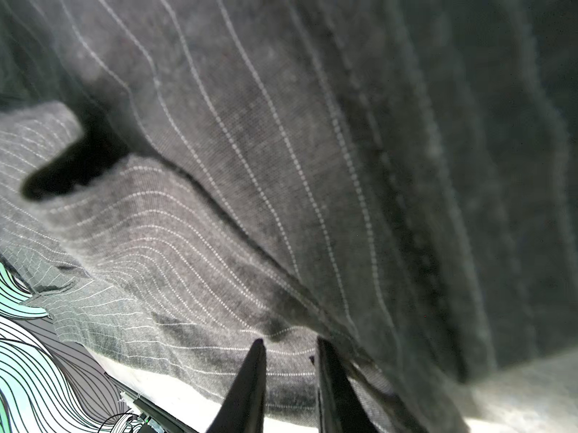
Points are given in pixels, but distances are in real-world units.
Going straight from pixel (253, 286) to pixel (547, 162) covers three inches.
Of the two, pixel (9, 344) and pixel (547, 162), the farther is pixel (9, 344).
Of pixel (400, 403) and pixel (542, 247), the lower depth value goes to pixel (542, 247).
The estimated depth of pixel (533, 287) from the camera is two inches.
